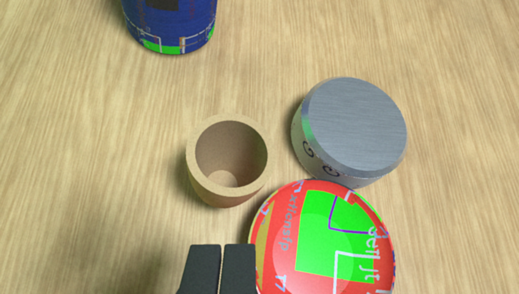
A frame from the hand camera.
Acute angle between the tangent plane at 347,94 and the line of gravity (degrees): 90
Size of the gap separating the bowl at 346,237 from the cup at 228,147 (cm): 0.9
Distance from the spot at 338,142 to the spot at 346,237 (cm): 6.8
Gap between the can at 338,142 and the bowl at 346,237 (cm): 0.5
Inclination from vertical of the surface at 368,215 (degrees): 35
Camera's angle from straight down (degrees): 27
